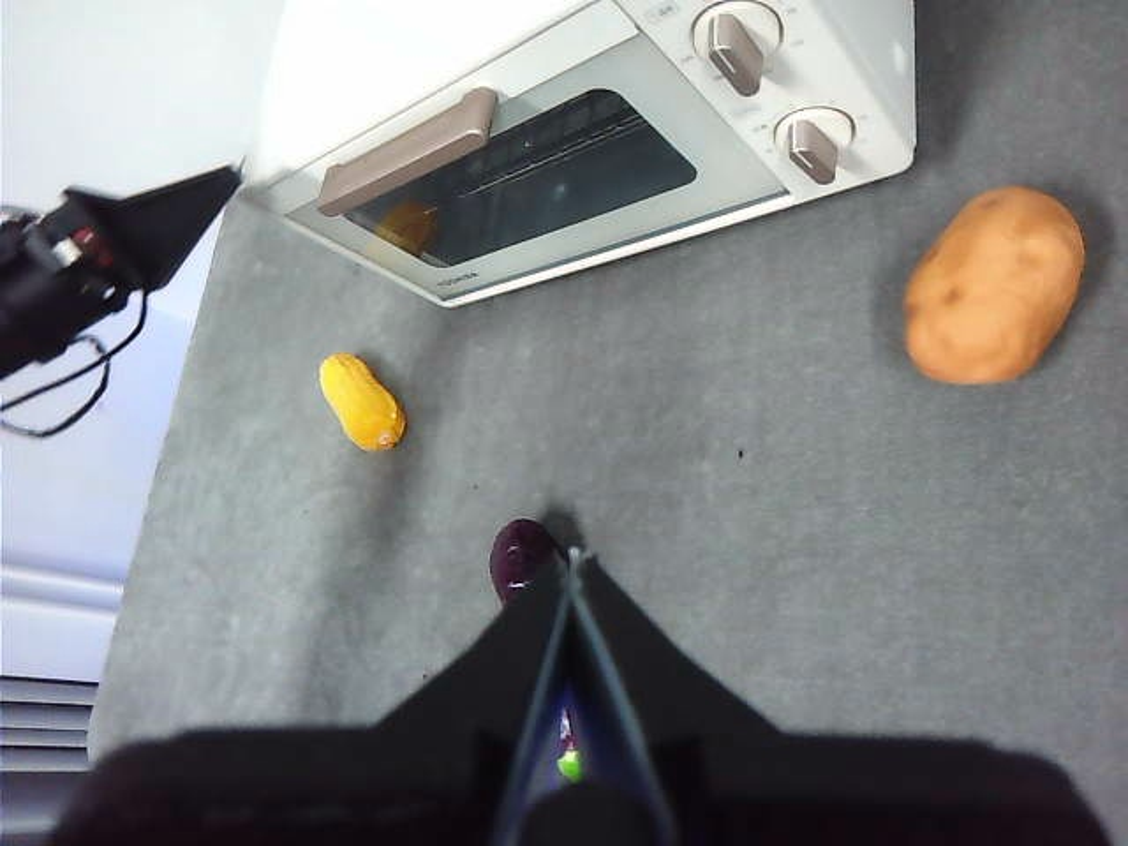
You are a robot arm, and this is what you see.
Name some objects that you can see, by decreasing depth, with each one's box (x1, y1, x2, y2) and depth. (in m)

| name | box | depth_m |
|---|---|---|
| yellow squash | [319, 352, 405, 451] | 0.631 |
| white toaster oven | [249, 0, 915, 307] | 0.384 |
| brown potato | [904, 187, 1084, 384] | 0.336 |

